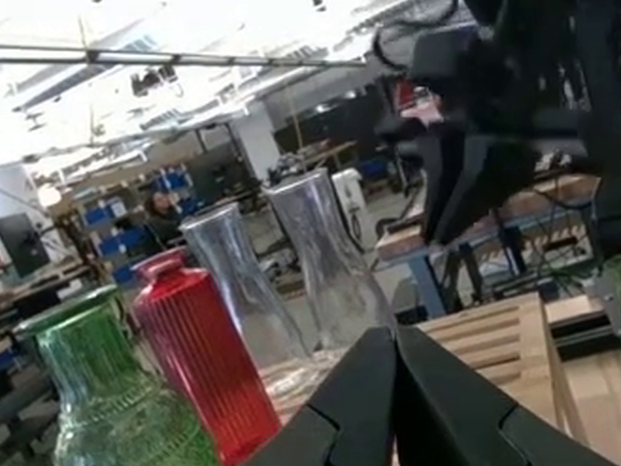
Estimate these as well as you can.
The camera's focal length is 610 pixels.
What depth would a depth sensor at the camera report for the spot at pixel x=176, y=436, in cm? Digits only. 29
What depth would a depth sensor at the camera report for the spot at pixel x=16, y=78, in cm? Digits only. 510
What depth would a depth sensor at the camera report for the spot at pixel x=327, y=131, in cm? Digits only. 551
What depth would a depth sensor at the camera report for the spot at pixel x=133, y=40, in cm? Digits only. 528
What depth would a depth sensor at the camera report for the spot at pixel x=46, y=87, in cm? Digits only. 533
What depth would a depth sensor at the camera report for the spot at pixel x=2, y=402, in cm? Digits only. 354
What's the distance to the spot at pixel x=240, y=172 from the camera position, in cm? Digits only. 553
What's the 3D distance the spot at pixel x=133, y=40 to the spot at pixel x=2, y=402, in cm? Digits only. 313
